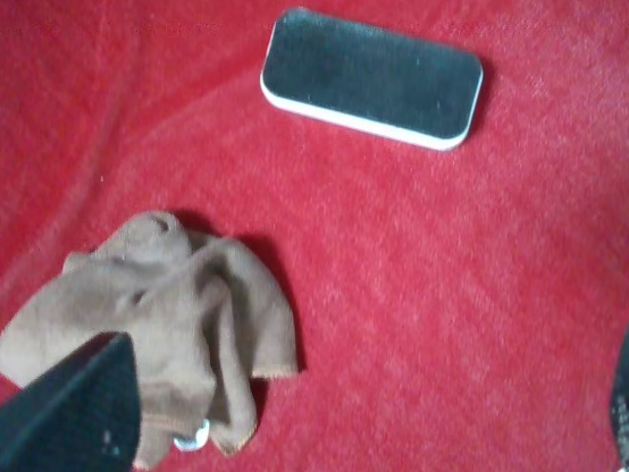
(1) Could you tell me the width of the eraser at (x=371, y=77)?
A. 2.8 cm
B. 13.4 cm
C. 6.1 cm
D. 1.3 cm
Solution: C
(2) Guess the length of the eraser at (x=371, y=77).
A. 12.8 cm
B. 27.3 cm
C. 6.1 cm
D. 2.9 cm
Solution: A
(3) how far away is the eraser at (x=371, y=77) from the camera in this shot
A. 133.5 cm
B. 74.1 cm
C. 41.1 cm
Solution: C
